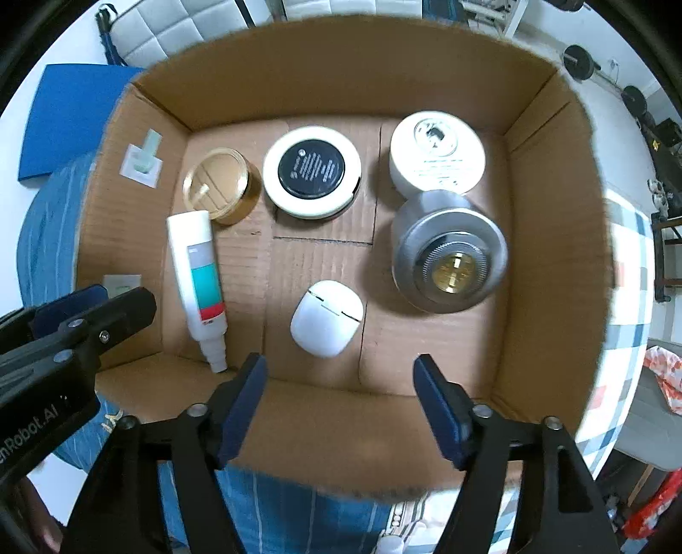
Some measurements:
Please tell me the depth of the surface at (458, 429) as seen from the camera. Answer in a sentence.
The depth is 70 mm.
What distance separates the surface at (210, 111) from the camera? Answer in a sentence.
The depth is 184 mm.
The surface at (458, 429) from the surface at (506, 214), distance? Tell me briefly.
Somewhere around 191 mm.
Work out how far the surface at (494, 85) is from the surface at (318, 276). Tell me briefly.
Around 203 mm.
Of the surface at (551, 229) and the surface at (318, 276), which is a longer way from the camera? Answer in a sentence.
The surface at (318, 276) is further.
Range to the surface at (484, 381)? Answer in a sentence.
It's about 194 mm away.
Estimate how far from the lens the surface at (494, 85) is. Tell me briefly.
Depth: 127 mm.
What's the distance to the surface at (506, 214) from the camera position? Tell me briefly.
About 190 mm.
